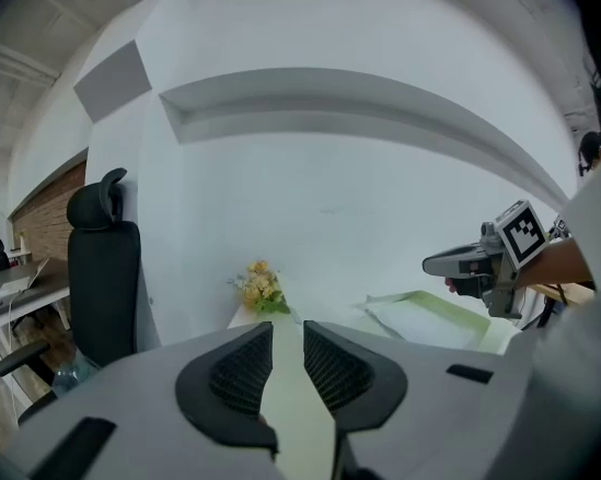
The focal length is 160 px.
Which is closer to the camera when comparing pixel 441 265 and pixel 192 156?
pixel 441 265

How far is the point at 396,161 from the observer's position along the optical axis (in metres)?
0.563

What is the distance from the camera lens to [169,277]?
0.495 m

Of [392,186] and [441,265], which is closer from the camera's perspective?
[441,265]

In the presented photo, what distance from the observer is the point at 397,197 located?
0.584 meters

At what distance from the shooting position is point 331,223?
587mm

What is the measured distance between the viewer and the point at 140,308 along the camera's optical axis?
0.399 m

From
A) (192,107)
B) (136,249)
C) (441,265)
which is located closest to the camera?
(441,265)

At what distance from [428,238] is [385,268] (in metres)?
0.236

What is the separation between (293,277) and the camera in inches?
23.93

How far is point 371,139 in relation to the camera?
0.547 meters

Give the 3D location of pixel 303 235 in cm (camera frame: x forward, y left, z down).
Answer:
(58.9, -1.2, -1.6)

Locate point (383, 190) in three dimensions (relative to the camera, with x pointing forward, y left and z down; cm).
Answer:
(57.8, -31.4, -18.4)

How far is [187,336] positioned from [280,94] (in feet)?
3.500

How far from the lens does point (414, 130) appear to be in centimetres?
54.6

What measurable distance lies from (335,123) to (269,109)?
249 millimetres

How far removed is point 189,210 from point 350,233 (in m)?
0.617

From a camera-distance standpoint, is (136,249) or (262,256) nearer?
(136,249)

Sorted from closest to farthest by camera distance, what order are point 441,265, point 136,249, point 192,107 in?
point 441,265 < point 136,249 < point 192,107

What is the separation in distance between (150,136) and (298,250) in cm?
65.3

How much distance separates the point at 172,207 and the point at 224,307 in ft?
1.477

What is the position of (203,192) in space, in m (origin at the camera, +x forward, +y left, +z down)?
(0.547, 0.364, -0.178)

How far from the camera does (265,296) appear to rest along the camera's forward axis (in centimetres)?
44.3
